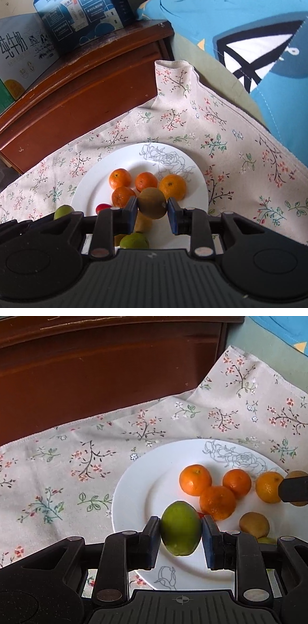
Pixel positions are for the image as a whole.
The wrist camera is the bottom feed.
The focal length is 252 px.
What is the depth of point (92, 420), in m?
0.319
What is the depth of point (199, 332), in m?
0.328
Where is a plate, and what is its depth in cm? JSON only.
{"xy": [149, 491], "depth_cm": 24.9}
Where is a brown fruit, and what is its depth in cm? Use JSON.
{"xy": [254, 524], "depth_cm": 21.0}
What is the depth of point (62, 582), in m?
0.062
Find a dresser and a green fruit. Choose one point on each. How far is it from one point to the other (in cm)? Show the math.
Dresser: pixel (65, 363), depth ≈ 25.2 cm
Green fruit: pixel (181, 528), depth ≈ 14.0 cm
Difference across the image ≈ 20.3 cm
Depth difference = 25.2 − 14.0 = 11.2 cm
Total distance = √(difference across the image² + depth difference²) = √(20.3² + 11.2²) = 23.2 cm
